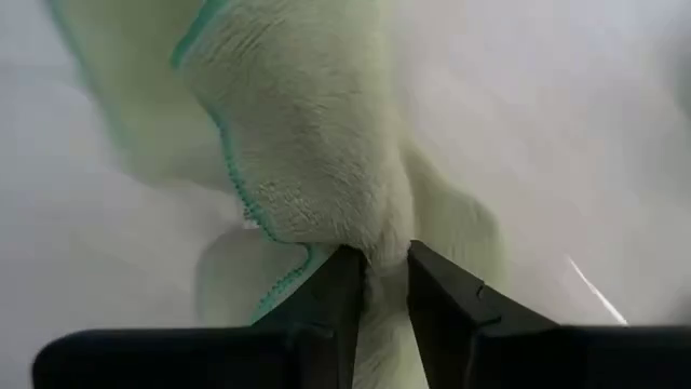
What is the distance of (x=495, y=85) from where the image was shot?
0.259 metres

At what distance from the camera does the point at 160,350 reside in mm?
35

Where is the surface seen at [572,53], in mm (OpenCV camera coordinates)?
(170, -108, 263)

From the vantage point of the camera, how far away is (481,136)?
0.269 metres

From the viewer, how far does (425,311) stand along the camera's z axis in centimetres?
8.3

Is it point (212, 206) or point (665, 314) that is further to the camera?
point (665, 314)

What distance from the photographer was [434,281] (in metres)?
0.077

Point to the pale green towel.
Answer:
(371, 229)

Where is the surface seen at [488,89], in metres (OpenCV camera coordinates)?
(0.104, -0.079, 0.259)

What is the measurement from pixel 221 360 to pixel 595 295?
0.406 m

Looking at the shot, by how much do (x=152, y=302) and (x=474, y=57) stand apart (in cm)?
29.5

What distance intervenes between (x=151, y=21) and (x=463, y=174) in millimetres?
232

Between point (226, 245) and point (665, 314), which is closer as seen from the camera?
point (226, 245)

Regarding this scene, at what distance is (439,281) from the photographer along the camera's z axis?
0.076m

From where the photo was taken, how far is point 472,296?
0.068 meters

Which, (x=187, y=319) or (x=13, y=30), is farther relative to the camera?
(x=187, y=319)

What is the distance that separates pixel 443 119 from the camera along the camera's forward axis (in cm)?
25.9

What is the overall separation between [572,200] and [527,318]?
0.292 metres
